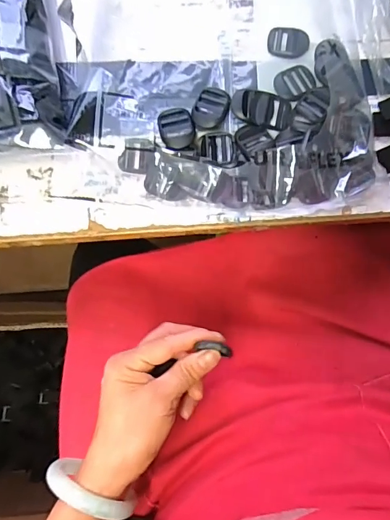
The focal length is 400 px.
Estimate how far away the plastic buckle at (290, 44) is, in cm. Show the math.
Endpoints: (267, 43), (309, 43)
Real size ~ 4.1 cm
Size in pixels = 309 - 267 = 42 px
Distance from the camera = focal length * real size / size in pixels = 400 * 4.1 / 42 = 39.0 cm
